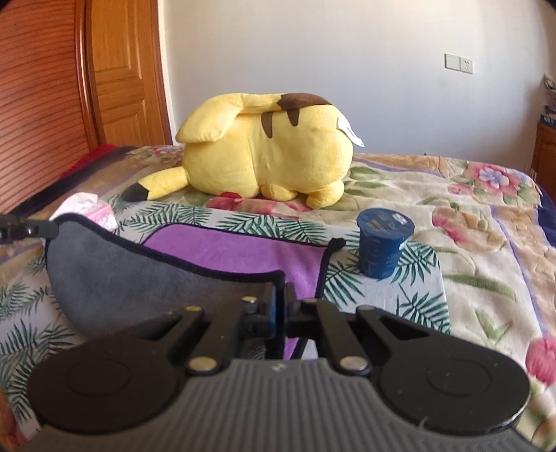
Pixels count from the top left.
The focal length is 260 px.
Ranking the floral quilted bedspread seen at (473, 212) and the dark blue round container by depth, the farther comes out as the floral quilted bedspread.
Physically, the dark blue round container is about 3.3 inches in length.
